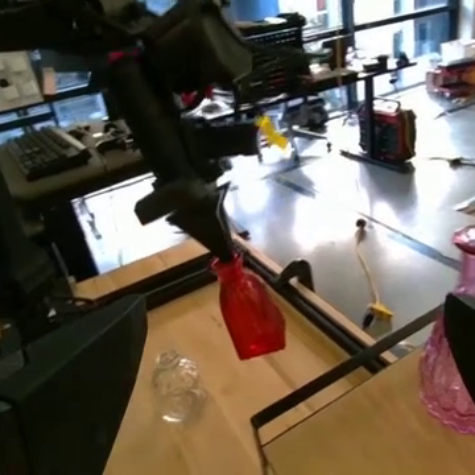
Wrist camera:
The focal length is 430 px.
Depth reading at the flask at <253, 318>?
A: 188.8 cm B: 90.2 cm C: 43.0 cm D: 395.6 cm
C
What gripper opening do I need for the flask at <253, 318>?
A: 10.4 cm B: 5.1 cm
B
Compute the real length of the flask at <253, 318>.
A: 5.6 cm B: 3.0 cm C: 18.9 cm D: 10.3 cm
D
